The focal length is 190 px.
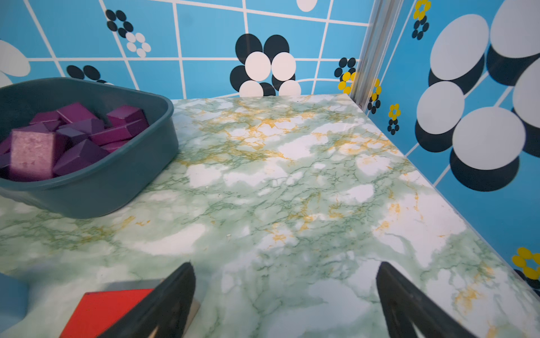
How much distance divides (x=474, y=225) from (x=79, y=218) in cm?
49.2

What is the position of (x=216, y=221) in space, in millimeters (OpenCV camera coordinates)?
(-70, 58, 207)

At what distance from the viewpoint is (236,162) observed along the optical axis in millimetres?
275

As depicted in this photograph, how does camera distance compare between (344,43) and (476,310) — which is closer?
(476,310)

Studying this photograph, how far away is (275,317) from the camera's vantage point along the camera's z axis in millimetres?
152

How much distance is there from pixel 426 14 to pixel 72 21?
59.3cm

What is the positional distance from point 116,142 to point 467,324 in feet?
1.348

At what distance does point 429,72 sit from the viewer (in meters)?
0.328

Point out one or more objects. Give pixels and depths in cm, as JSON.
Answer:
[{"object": "storage bin", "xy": [117, 188], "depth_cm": 18.9}, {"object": "purple bricks", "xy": [79, 158], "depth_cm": 19.2}]

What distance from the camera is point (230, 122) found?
35.0cm

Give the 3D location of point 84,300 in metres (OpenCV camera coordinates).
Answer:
(-0.145, 0.093, 0.139)

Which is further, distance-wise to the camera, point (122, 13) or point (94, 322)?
point (122, 13)

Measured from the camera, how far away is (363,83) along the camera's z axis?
0.461m

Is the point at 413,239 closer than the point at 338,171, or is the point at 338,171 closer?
the point at 413,239

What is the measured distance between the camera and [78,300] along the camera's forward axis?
151mm

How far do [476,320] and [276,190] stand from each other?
21.1 centimetres

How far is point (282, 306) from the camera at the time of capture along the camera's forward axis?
158mm

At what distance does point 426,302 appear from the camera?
0.067 metres
